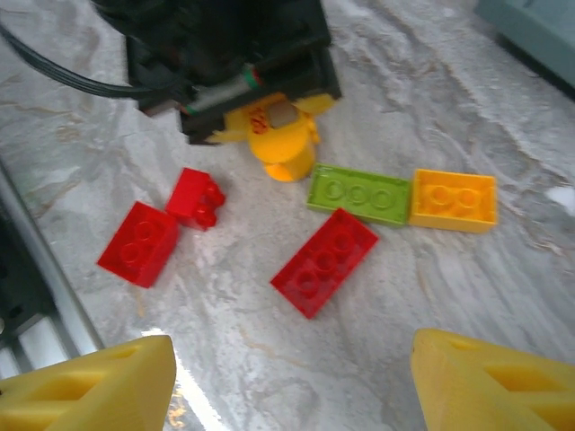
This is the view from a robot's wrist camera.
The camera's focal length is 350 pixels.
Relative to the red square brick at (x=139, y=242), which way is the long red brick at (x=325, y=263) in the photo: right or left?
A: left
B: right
B: right
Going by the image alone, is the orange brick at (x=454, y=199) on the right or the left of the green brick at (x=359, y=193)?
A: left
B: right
B: right
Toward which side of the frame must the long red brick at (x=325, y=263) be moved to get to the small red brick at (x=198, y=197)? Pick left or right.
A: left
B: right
A: left
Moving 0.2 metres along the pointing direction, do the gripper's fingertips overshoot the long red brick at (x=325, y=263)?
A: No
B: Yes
B: Yes
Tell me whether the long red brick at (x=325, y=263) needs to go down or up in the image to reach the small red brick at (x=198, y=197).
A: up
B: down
A: up
